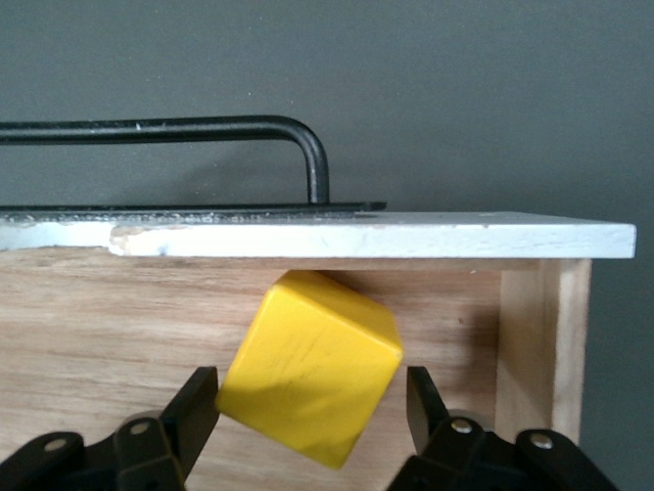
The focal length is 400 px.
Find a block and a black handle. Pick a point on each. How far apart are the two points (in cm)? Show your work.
Block: pixel (317, 362), depth ≈ 12.9 cm
Black handle: pixel (223, 128), depth ≈ 13.7 cm
Gap in the image plane ≈ 8.5 cm
Depth gap = 13.7 − 12.9 = 0.8 cm
Total distance = √(gap in the image plane² + depth gap²) = √(8.5² + 0.8²) = 8.5 cm
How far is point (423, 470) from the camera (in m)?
0.085
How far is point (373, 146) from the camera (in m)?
0.272
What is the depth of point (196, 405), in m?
0.132
